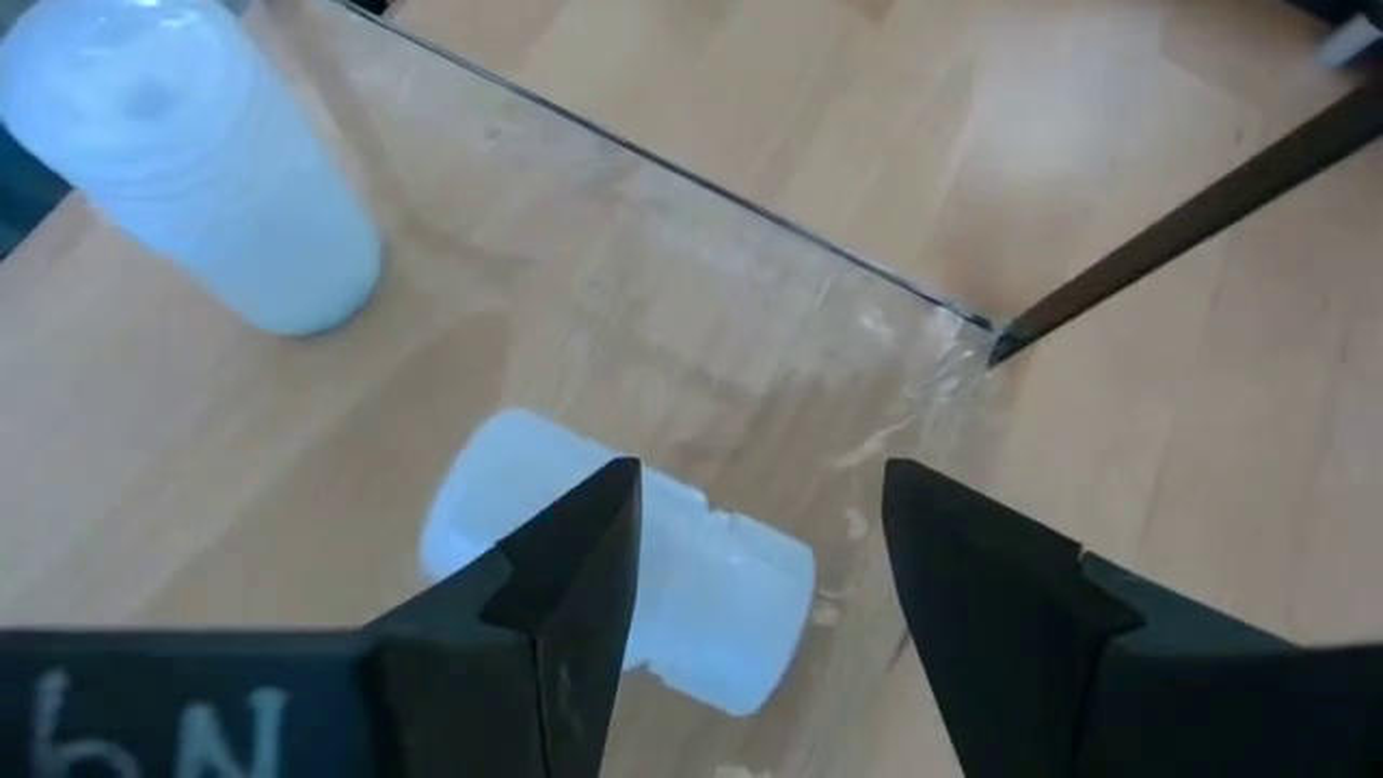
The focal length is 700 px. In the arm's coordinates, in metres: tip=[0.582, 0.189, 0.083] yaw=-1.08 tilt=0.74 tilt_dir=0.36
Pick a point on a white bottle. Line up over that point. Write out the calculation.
White bottle: at (145, 100)
Where the gripper would land: (719, 545)
Offset right in the picture ≈ -0.086 m
Offset up in the picture ≈ 0.046 m
Picture right, in the arm's axes = (cos(yaw), sin(yaw)) = (cos(-1.08), sin(-1.08)) = (0.471, -0.882)
Picture up, in the arm's axes = (-sin(yaw), cos(yaw)) = (0.882, 0.471)
Move = offset right · picture right + offset up · picture up = -0.086 · (0.471, -0.882) + 0.046 · (0.882, 0.471) = (0.000, 0.098) m
New position = tip + move = (0.582, 0.189) + (0.000, 0.098) = (0.582, 0.287) m
Distance to move = √(0.000² + 0.098²) = 0.098 m
Lined up already (within 0.02 m)? 0.098 ≥ 0.02, so no
